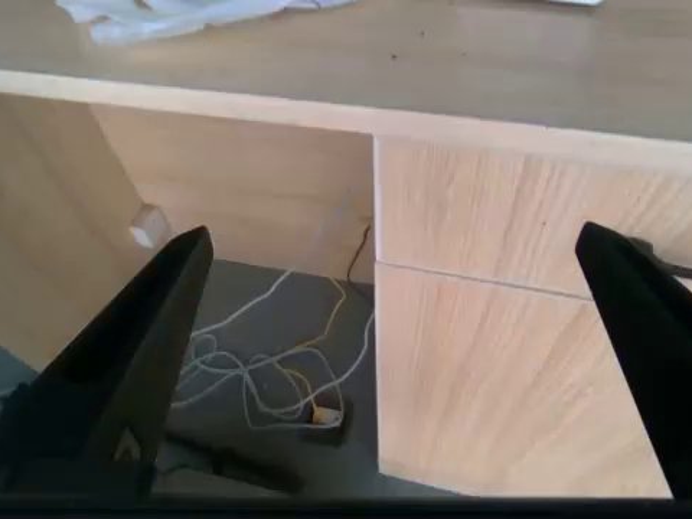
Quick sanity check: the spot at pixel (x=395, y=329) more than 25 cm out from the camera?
Yep.
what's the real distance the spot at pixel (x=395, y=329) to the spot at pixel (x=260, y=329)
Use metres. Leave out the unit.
0.973
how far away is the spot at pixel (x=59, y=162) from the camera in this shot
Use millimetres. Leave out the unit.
1058
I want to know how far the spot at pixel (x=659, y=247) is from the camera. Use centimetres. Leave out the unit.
28.2
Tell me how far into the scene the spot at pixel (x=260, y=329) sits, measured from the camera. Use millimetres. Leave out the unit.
1362
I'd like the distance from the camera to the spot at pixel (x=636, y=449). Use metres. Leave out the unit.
0.566
